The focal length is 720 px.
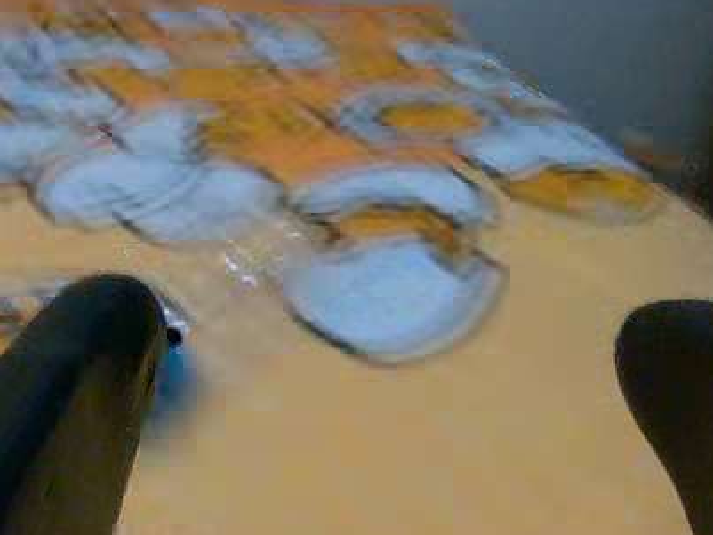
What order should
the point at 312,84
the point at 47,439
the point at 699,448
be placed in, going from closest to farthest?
the point at 47,439
the point at 699,448
the point at 312,84

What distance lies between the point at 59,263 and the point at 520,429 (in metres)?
0.28

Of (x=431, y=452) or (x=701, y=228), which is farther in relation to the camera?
(x=701, y=228)

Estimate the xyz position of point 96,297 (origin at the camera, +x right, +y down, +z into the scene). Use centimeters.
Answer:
(-3.2, 0.4, 8.9)

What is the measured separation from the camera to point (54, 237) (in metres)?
0.46

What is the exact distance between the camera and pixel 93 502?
7.7cm

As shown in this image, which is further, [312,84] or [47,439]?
[312,84]

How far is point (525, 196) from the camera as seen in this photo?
1.781ft

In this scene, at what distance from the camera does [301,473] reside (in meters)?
0.30

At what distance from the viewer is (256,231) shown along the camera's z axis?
0.48 metres

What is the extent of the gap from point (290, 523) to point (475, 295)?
0.19 meters

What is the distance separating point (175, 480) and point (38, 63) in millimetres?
710

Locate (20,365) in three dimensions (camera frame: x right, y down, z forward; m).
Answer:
(-0.034, 0.010, 0.072)

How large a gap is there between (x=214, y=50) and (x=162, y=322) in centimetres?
90.3

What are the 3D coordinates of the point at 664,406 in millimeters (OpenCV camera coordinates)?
(40, 18, 95)

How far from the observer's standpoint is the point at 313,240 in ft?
1.53

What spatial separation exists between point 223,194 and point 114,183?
0.09 metres

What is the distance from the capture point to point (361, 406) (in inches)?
13.10

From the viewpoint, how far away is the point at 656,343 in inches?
3.78

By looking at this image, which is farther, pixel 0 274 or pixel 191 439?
pixel 0 274

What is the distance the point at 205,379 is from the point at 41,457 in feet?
0.94

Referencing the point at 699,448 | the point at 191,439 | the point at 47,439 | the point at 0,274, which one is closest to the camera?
the point at 47,439

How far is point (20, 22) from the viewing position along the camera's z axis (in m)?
1.03
